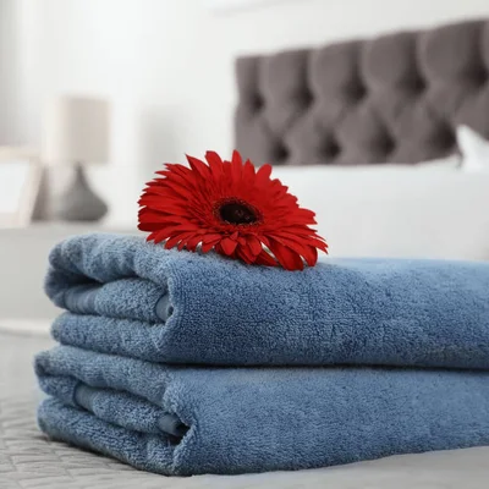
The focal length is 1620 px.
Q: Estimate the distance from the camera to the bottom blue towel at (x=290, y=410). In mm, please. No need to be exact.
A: 881 mm
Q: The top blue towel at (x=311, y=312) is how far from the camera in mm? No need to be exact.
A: 884 mm
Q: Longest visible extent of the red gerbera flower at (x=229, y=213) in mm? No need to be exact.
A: 105 mm
